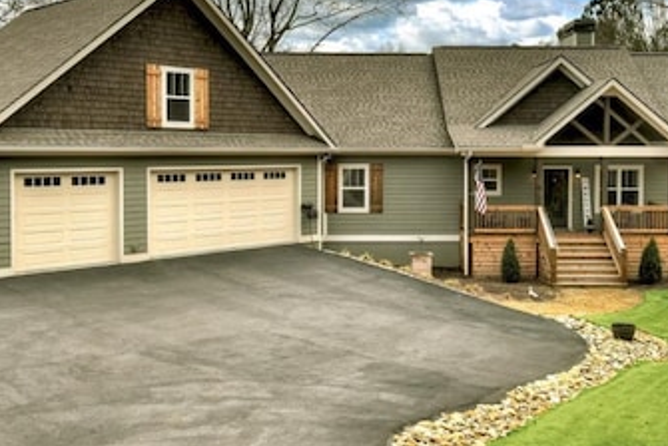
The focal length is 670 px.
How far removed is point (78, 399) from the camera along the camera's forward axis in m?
7.46

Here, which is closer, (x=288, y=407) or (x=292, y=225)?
(x=288, y=407)

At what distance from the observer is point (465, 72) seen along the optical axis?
21.4 meters

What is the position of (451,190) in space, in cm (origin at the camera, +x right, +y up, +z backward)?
(333, 96, -1897)

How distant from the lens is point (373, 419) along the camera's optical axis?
23.6ft

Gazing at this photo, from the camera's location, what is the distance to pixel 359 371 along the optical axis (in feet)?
29.1

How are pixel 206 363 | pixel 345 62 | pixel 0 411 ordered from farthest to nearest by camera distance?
pixel 345 62 > pixel 206 363 > pixel 0 411

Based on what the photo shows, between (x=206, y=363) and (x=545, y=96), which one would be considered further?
(x=545, y=96)

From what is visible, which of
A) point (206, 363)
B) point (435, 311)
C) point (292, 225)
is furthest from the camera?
point (292, 225)

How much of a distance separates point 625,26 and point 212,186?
36348 millimetres

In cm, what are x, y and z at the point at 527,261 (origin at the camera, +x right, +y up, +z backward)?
(520, -100, -1818)

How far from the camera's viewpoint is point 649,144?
59.9 ft

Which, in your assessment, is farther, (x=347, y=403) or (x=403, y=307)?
(x=403, y=307)

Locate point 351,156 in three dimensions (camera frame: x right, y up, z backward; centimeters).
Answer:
(51, 191, -1885)

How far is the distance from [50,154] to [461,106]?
39.2ft

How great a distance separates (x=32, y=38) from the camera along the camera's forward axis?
1624 cm

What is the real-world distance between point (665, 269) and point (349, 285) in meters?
9.45

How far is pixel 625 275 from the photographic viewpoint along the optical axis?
17.0 metres

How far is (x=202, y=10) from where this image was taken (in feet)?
51.4

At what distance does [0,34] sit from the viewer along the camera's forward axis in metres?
18.5

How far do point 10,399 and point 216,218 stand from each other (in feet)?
29.1

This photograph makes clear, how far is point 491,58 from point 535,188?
5.79m

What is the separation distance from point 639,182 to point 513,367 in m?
12.0
